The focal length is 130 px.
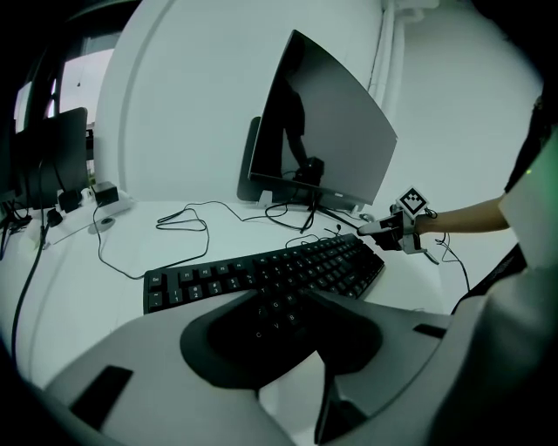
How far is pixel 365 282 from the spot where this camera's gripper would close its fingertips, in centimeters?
17.8

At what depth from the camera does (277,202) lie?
46.1 centimetres

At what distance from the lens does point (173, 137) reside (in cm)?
23.5

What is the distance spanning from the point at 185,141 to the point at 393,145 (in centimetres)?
80.6

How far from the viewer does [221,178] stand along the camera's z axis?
13.55 inches

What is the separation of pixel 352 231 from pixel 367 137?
349 millimetres

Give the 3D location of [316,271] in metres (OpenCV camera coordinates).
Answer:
(0.052, 0.071, 0.188)

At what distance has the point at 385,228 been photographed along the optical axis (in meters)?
0.276

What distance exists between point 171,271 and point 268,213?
1.002ft

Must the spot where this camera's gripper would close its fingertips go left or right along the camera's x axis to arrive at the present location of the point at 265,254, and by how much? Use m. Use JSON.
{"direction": "left", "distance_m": 0.030}

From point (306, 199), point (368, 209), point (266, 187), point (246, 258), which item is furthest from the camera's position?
point (368, 209)

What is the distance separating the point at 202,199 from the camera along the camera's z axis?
13.75 inches

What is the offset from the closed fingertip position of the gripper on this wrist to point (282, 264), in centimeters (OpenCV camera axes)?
(-0.6, 0.3, 7.0)

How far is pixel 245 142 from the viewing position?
31.8cm

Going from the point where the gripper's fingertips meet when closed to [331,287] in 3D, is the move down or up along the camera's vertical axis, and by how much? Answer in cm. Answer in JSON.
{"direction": "down", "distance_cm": 3.7}

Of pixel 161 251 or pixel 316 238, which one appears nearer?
pixel 161 251

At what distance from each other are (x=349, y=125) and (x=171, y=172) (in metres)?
0.506

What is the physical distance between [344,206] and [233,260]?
2.200ft

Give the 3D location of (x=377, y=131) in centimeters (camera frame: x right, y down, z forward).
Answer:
(35.8, -34.3, 36.5)

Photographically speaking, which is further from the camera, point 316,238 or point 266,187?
point 266,187

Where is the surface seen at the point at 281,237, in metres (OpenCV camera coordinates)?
(0.000, 0.031, 0.309)

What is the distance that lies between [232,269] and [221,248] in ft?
0.301

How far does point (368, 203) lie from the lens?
0.569 metres

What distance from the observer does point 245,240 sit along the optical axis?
26.1 centimetres

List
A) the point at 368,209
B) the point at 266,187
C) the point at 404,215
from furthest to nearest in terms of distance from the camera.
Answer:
the point at 368,209
the point at 266,187
the point at 404,215

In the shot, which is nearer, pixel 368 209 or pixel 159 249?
pixel 159 249

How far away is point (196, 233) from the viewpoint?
23.2 centimetres
